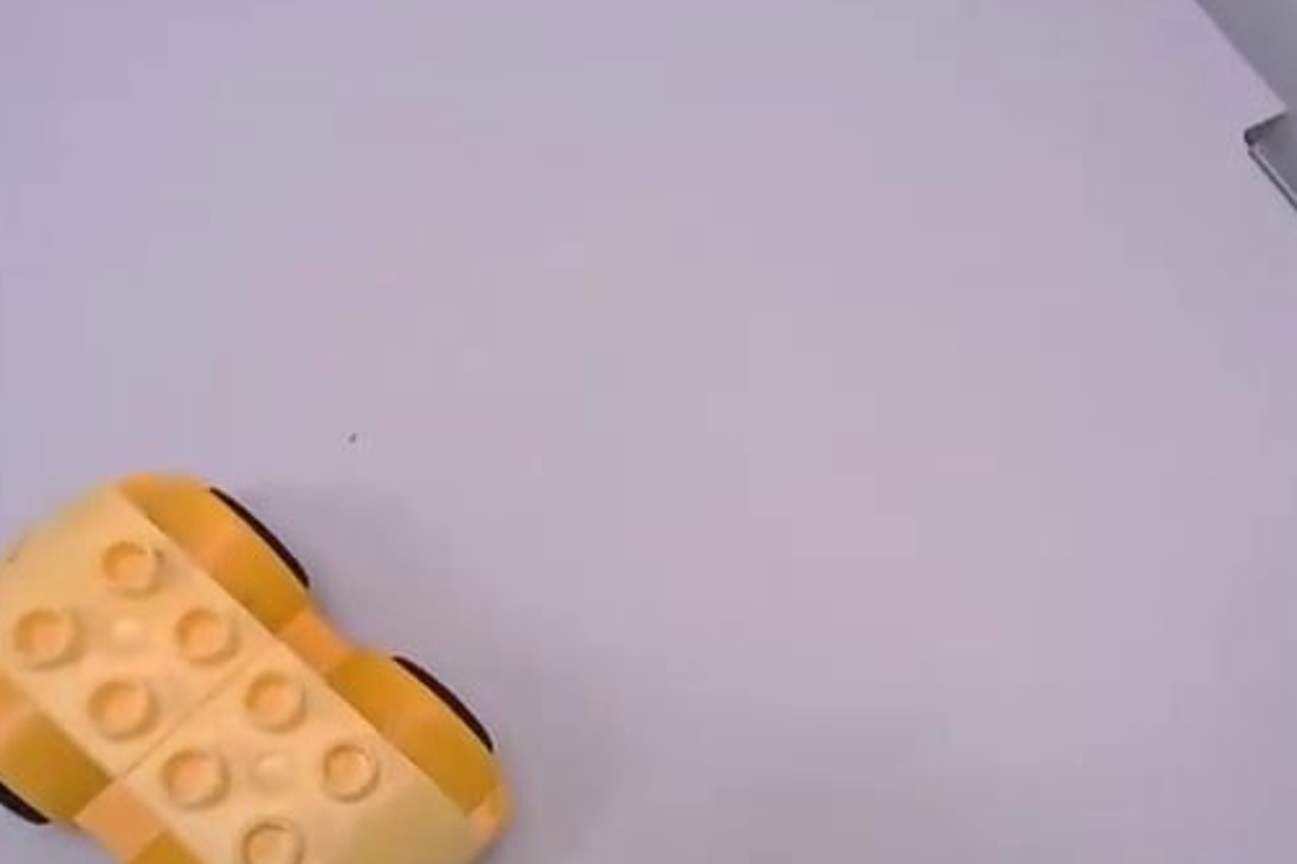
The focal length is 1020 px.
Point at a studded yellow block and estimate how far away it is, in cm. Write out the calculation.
Location: (138, 673)
Endpoints: (106, 845), (320, 616)
Size in the image = √((320 - 106)² + (845 - 616)²) = 313 px
Actual size ≈ 5.0 cm
Distance from the camera = focal length · actual size / size in the image = 1020 · 5.0 / 313 = 16.3 cm
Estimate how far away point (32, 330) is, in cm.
21.2
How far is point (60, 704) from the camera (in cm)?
15.2
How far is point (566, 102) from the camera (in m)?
0.265
